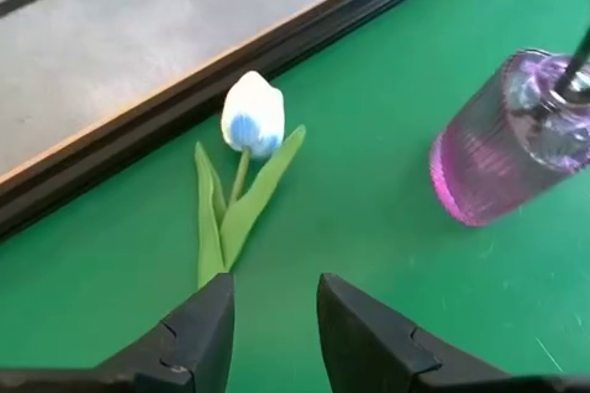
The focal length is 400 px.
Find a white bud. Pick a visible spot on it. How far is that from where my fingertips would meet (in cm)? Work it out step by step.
Where the fingertips would meet: at (278, 292), depth ≈ 11.0 cm
White bud: at (253, 115), depth ≈ 21.5 cm
Forward = object depth - fingertip depth = 21.5 - 11.0 = 10.5 cm
Right of the fingertips ≈ -0.3 cm
Down from the fingertips ≈ -7.6 cm
Straight-line distance = sqrt(forward^2 + right^2 + down^2) = sqrt(10.5^2 + (-0.3)^2 + (-7.6)^2) = 13.0 cm
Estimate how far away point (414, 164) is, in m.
0.242
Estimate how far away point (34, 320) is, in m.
0.191
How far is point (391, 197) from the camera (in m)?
0.232
